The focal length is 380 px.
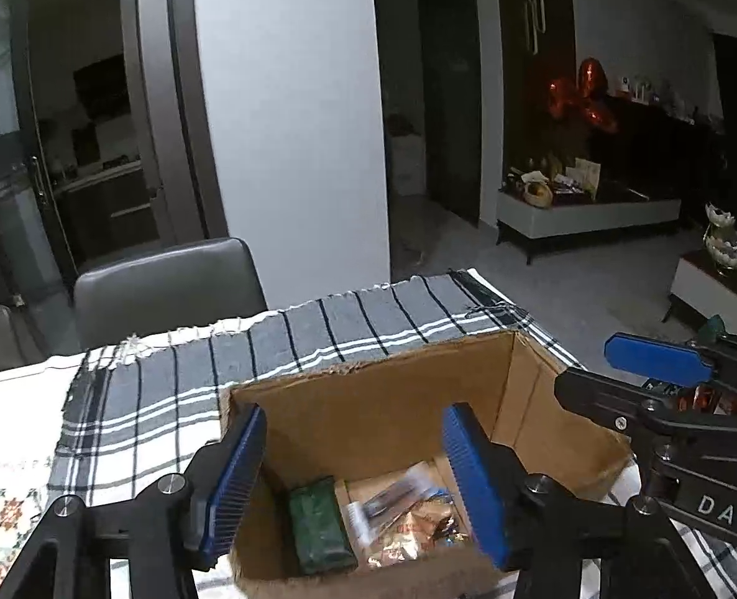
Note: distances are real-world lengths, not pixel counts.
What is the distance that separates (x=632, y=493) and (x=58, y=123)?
4062mm

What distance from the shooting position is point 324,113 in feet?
3.873

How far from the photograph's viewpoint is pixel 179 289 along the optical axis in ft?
2.010

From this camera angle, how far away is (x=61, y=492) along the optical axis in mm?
299

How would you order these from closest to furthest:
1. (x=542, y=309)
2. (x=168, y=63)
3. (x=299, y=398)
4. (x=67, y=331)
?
(x=299, y=398) < (x=168, y=63) < (x=67, y=331) < (x=542, y=309)

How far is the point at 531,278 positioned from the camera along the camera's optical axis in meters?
2.122

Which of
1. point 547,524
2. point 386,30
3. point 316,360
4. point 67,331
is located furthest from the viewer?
point 386,30

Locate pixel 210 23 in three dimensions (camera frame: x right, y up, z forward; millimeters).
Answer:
(-490, 886, 904)

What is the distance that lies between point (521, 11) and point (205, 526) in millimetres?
2719

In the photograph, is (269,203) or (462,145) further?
(462,145)

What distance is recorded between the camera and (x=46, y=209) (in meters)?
1.048

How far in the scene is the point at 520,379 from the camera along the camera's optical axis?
297 millimetres

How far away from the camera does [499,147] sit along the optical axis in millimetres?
2313

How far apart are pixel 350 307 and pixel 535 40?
7.646 feet

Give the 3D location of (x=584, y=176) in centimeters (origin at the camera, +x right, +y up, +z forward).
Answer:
(147.4, 84.4, 221.4)

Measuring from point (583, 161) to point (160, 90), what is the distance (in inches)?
97.39

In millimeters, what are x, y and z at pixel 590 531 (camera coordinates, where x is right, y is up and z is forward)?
(49, -49, 61)

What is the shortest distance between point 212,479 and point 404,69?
373.0 centimetres

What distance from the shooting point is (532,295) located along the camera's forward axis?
1970 millimetres

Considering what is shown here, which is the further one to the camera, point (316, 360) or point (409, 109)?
point (409, 109)

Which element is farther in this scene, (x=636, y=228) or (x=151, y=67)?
(x=636, y=228)

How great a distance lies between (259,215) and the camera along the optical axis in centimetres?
129.1

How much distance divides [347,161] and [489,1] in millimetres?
1781
